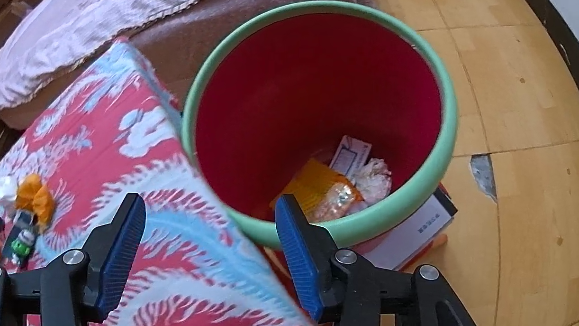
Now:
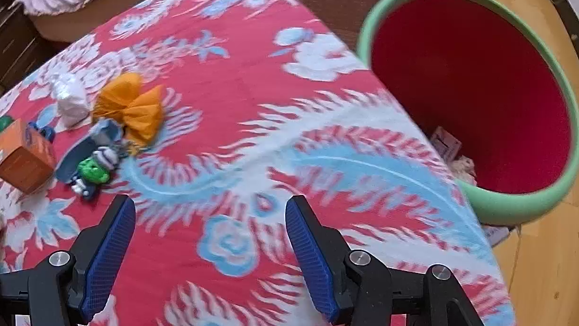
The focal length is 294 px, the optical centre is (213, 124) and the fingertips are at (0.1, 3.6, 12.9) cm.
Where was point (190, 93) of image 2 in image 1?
[70, 181]
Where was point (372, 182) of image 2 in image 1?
[159, 234]
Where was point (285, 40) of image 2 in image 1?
[125, 124]
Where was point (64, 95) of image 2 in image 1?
[0, 195]
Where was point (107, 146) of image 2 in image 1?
[25, 229]
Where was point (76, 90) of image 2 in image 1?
[10, 190]
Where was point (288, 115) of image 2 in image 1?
[116, 189]
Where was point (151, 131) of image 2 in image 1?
[47, 214]
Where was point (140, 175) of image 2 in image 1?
[45, 246]
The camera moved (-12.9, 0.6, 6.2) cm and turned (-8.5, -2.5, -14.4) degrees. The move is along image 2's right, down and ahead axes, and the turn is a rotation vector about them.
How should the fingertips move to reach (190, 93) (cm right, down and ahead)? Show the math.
Same point in image 1: (70, 181)
Lens distortion: too large to triangulate
Estimated depth ~ 23.4 cm
Right of the camera = (x - centre x) * depth / focal length = (190 - 213) * 23.4 / 294 = -1.8 cm
Down from the camera = (y - centre y) * depth / focal length = (93 - 124) * 23.4 / 294 = -2.5 cm
From the fingertips = (right, down, depth) - fingertips = (-1.8, -2.5, 23.4) - (0.1, 3.6, 12.9) = (-1.9, -6.1, 10.5) cm
Between the fingers? no
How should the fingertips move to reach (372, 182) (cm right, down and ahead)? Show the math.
Same point in image 1: (159, 234)
Lens distortion: too large to triangulate
Estimated depth ~ 13.9 cm
Right of the camera ~ 8.5 cm
Down from the camera ~ 3.1 cm
From the fingertips = (right, down, depth) - fingertips = (8.5, 3.1, 13.9) - (0.1, 3.6, 12.9) = (8.4, -0.5, 1.0) cm
Between the fingers? no
